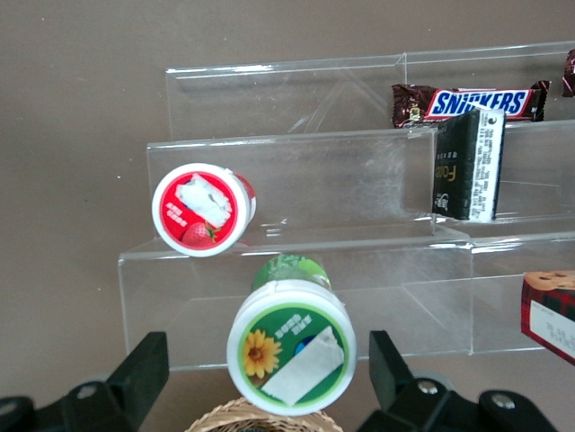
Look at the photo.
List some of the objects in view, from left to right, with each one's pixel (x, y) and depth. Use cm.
1. green lidded gum bottle: [292, 343]; 14.0 cm
2. Snickers chocolate bar: [413, 105]; 32.6 cm
3. clear acrylic display stand: [447, 246]; 23.3 cm
4. red cookie box: [548, 298]; 20.0 cm

